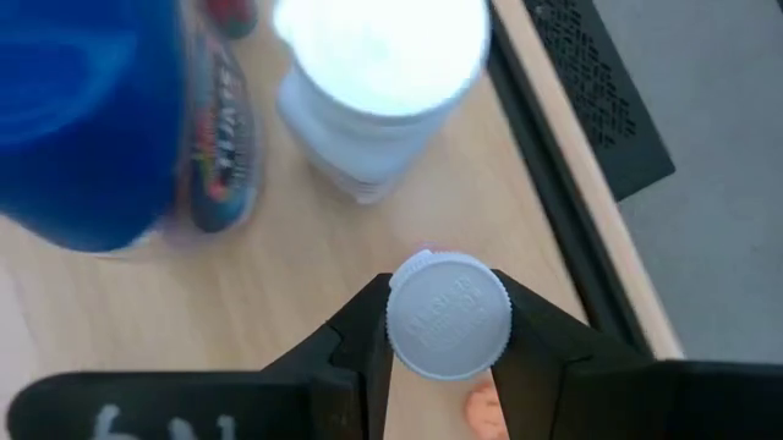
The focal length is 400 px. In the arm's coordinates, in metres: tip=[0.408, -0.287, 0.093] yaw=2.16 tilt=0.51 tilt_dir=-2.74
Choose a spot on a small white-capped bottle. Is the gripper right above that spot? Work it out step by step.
Small white-capped bottle: at (447, 313)
Going straight down, the gripper lands at: (433, 288)
Offset right in the image ≈ -0.003 m
Offset up in the image ≈ -0.004 m
Image right, in the arm's axes = (cos(yaw), sin(yaw)) = (cos(2.16), sin(2.16)) = (-0.556, 0.831)
Image up, in the arm's axes = (-sin(yaw), cos(yaw)) = (-0.831, -0.556)
Move = offset right × image right + offset up × image up = -0.003 × (-0.556, 0.831) + (-0.004) × (-0.831, -0.556) = (0.005, 0.000) m
Target = tip + move = (0.408, -0.287) + (0.005, 0.000) = (0.413, -0.287) m
Length of the move = √(0.005² + 0.000²) = 0.005 m
Lined up (within 0.02 m)? 0.005 < 0.02, so yes
